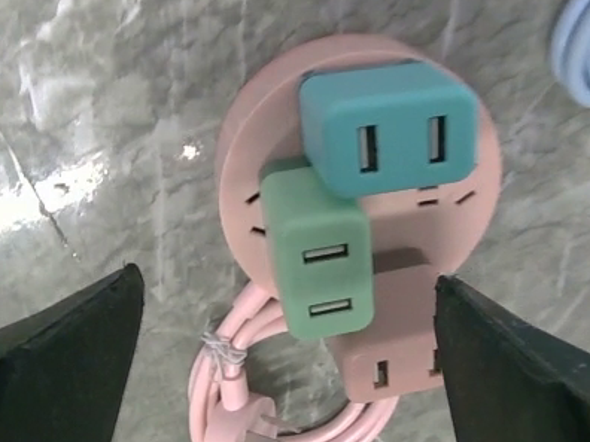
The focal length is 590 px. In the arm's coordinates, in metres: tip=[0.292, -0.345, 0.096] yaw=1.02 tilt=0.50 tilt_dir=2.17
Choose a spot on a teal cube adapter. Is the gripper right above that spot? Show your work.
Teal cube adapter: pixel (391, 127)
Spot straight below the gripper: (283, 272)
Gap right in the image ≈ 0.027 m
Gap up in the image ≈ 0.039 m
Image right, in the arm's axes = (cos(yaw), sin(yaw)) = (cos(1.02), sin(1.02)) = (0.523, 0.852)
Image up, in the arm's axes = (-sin(yaw), cos(yaw)) = (-0.852, 0.523)
Move = gap right × image right + gap up × image up = 0.027 × (0.523, 0.852) + 0.039 × (-0.852, 0.523) = (-0.019, 0.043) m
Goal = tip + move = (0.292, -0.345) + (-0.019, 0.043) = (0.273, -0.302) m
Length of the move = √((-0.019)² + 0.043²) = 0.047 m
Lined up (within 0.02 m)? 0.047 ≥ 0.02, so no
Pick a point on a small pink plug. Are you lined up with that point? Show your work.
Small pink plug: pixel (388, 360)
Spot straight below the gripper: (283, 272)
Gap right in the image ≈ 0.032 m
Gap up in the image ≈ -0.035 m
Image right, in the arm's axes = (cos(yaw), sin(yaw)) = (cos(1.02), sin(1.02)) = (0.523, 0.852)
Image up, in the arm's axes = (-sin(yaw), cos(yaw)) = (-0.852, 0.523)
Move = gap right × image right + gap up × image up = 0.032 × (0.523, 0.852) + (-0.035) × (-0.852, 0.523) = (0.047, 0.009) m
Goal = tip + move = (0.292, -0.345) + (0.047, 0.009) = (0.339, -0.336) m
Length of the move = √(0.047² + 0.009²) = 0.048 m
Lined up (within 0.02 m)? 0.048 ≥ 0.02, so no
